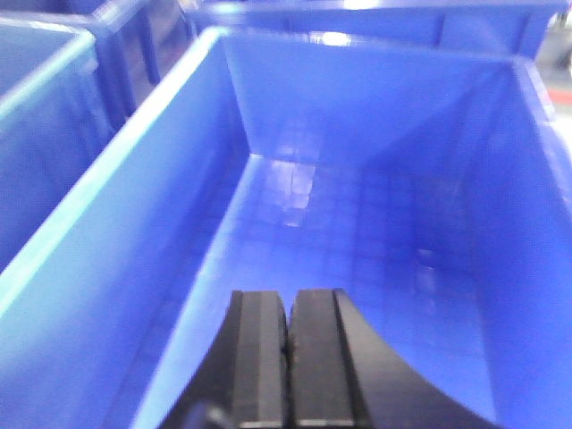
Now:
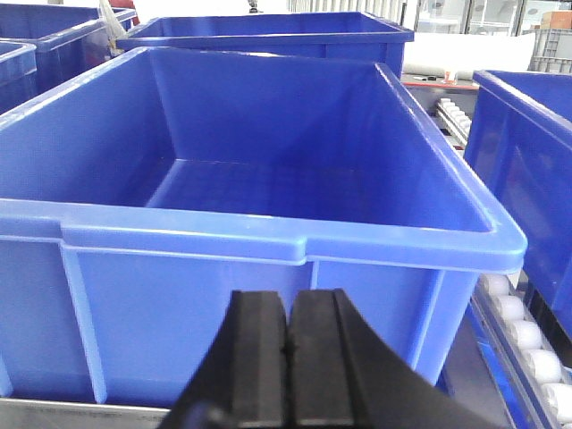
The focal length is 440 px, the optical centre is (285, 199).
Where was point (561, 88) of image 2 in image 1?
out of view
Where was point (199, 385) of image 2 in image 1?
on the gripper
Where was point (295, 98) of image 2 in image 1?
[398, 97]
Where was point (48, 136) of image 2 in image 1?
[103, 218]
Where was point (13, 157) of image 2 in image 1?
[61, 273]
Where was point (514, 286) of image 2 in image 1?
out of view
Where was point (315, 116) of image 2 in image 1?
[420, 119]
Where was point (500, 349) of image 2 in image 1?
out of view
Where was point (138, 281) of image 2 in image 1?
out of view
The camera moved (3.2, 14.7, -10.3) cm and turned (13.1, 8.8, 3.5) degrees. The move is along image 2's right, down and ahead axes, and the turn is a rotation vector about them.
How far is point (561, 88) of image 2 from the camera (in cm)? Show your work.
Same point in image 1: out of view, so can't triangulate
Depth by eye ≈ 65.7 cm
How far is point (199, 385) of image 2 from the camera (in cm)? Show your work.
Same point in image 1: it moves with the camera, so can't triangulate
Depth by eye ≈ 7.7 cm
